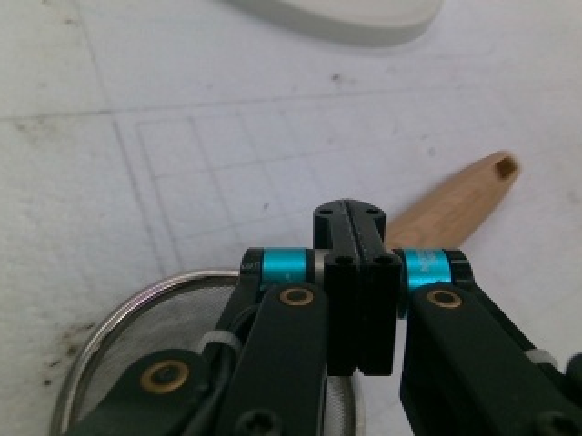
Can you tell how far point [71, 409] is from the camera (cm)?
9.2 cm from the camera.

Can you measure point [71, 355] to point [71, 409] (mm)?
Just about 13 mm.

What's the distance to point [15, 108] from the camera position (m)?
Roughly 0.128 m.

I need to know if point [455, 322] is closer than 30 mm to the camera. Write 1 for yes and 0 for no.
0

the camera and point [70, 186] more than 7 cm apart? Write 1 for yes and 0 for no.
1

